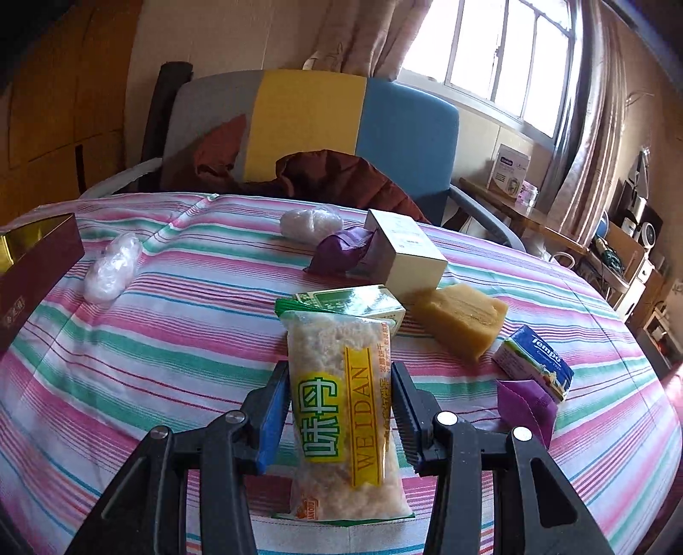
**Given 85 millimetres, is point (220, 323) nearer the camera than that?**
No

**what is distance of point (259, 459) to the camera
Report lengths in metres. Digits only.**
0.065

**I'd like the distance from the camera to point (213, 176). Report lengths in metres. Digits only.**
0.568

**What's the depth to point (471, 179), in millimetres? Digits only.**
1119

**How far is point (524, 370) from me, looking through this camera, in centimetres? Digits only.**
15.9

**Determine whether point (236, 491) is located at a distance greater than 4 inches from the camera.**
No

